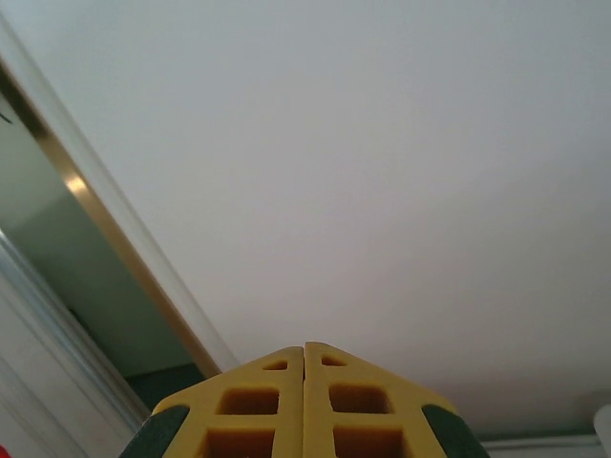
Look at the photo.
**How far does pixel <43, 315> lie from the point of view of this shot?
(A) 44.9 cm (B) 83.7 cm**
B

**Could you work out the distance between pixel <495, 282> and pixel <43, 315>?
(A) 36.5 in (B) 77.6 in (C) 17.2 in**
A

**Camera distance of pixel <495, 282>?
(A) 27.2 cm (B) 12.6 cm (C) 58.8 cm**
C

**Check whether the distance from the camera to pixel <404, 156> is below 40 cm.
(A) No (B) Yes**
A

